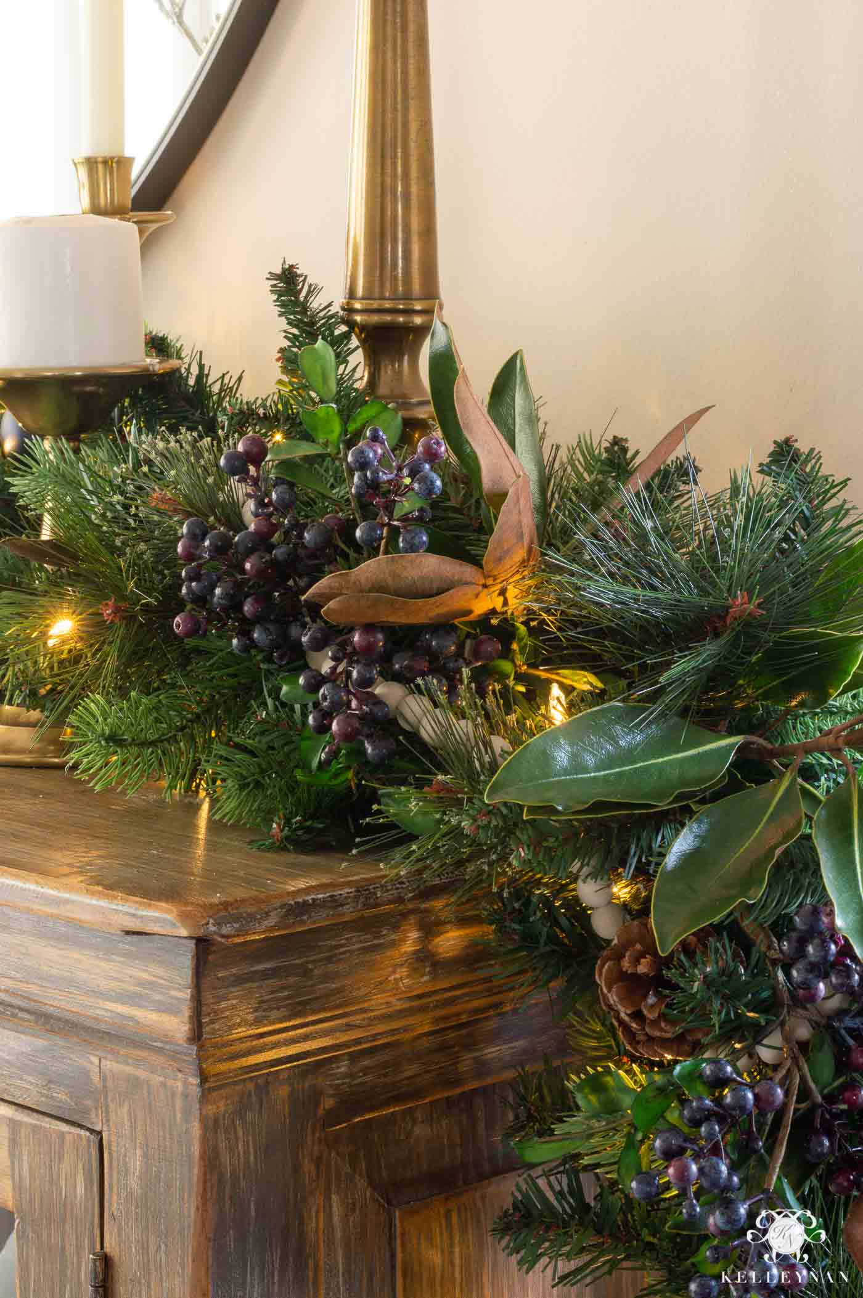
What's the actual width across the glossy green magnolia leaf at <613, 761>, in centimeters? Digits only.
4.1
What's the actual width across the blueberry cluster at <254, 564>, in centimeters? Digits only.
7.0
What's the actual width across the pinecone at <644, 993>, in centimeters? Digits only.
5.1
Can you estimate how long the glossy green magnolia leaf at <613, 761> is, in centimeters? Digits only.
10.1
